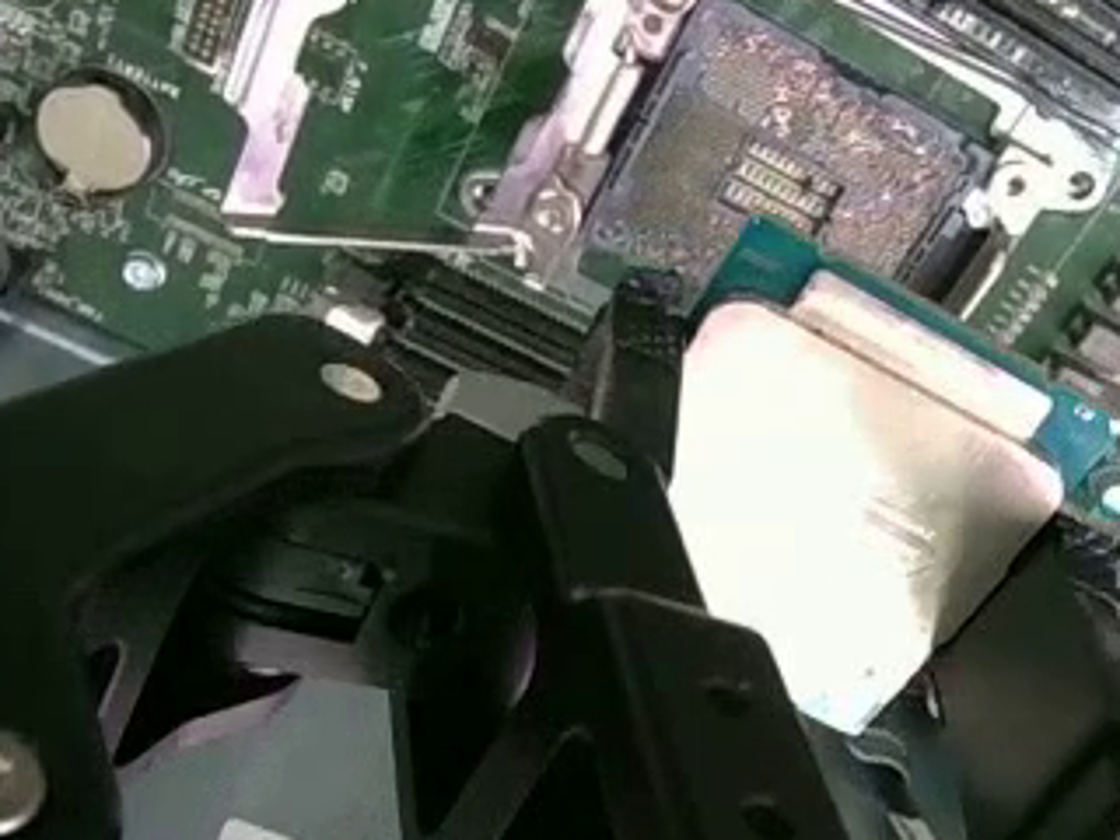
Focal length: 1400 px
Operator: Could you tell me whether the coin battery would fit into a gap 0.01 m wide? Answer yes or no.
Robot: no
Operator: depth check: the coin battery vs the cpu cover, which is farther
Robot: coin battery
